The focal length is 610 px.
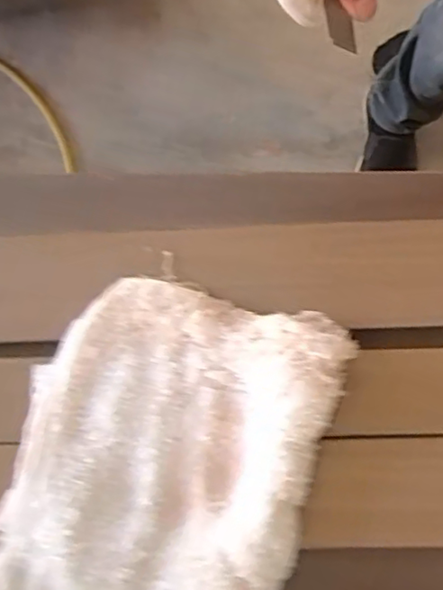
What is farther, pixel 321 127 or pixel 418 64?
pixel 321 127

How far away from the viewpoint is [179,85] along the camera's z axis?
109.0 cm

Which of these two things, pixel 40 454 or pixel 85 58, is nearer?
pixel 40 454

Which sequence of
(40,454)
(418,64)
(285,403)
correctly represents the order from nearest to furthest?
1. (285,403)
2. (40,454)
3. (418,64)

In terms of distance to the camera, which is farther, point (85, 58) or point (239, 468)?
point (85, 58)

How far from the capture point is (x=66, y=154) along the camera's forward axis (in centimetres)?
109.3

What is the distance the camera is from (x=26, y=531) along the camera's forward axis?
0.327 m

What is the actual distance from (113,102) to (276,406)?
0.907 m

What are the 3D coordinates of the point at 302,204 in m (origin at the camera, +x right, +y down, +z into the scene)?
(0.053, -0.058, 0.385)

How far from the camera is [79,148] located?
1.092 meters

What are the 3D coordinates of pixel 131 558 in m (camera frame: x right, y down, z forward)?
(-0.042, 0.129, 0.321)

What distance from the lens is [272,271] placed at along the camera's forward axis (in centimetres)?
35.1

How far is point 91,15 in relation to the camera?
3.641 feet

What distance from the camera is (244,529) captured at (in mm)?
317

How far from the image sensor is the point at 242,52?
1.100 m

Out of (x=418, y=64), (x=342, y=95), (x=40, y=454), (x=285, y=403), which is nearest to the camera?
(x=285, y=403)

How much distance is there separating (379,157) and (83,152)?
51.0 centimetres

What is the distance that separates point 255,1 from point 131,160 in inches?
15.36

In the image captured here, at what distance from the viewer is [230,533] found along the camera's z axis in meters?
0.319

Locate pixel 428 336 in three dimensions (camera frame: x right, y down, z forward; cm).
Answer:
(11.8, 2.4, 34.2)

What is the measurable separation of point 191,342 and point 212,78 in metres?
0.867

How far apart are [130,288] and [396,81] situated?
700 mm

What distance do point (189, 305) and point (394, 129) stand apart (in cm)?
69.5
